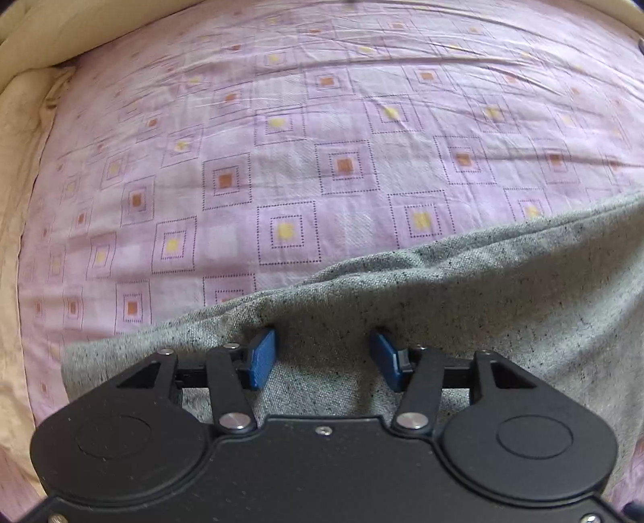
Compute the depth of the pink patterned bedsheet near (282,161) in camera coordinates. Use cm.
19 cm.

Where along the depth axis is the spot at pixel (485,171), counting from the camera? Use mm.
170 mm.

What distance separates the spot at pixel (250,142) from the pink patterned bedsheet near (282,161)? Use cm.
3 cm.

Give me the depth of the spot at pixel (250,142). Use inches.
8 in.

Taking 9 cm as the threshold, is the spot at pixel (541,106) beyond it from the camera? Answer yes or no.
Yes.

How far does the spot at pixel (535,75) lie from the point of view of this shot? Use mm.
182 mm.

